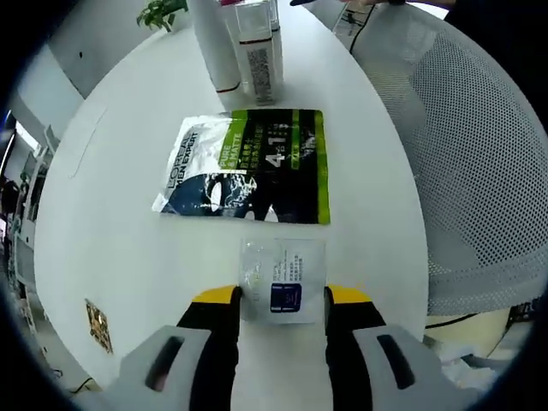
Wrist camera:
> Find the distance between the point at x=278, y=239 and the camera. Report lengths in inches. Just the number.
5.4
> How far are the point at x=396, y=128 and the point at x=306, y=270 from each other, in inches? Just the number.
7.7
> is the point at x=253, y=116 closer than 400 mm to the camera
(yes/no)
yes
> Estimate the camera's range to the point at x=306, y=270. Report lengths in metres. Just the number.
0.128
